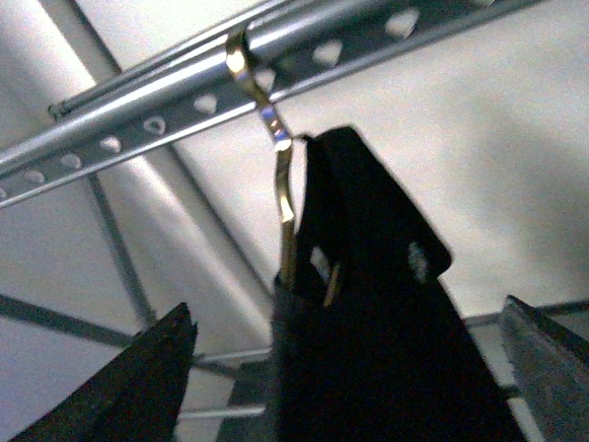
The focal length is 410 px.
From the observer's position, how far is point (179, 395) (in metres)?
0.09

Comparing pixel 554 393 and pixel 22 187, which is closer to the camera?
pixel 554 393

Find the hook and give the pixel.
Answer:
(275, 134)

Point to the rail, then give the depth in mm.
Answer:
(365,31), 262 mm

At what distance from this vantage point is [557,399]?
0.08 m

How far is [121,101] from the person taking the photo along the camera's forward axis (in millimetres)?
316

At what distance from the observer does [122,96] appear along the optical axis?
12.43 inches

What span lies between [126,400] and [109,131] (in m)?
0.31

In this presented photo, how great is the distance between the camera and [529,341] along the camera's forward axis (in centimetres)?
8.6

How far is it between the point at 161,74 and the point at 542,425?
0.30 meters

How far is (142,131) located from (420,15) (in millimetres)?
229

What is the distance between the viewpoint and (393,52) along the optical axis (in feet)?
0.88

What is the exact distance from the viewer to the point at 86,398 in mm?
69

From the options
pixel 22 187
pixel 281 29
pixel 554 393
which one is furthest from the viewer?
pixel 22 187

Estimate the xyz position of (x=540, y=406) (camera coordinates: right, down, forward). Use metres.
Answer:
(0.053, 0.040, 0.085)

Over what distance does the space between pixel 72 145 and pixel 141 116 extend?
7.5cm

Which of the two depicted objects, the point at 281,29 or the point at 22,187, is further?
the point at 22,187

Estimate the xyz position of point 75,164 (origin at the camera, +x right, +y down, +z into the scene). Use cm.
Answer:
(-19.8, -5.1, 36.8)

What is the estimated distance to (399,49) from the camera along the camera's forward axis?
267 millimetres
